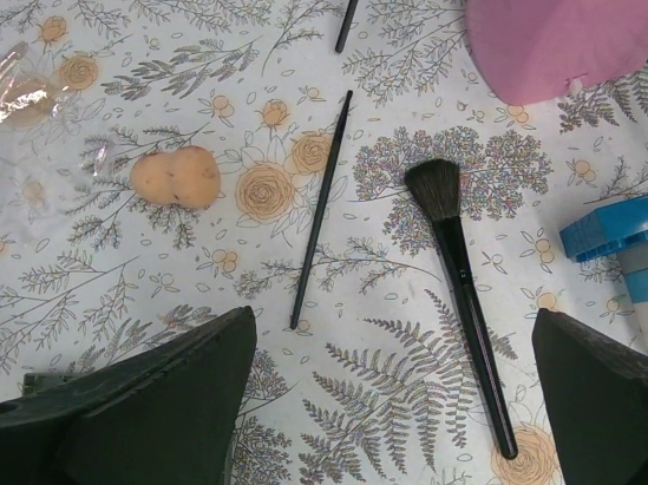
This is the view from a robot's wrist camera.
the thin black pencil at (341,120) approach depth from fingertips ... 21cm
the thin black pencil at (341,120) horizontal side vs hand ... left
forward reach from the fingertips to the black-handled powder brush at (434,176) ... 17cm
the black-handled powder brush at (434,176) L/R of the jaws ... right
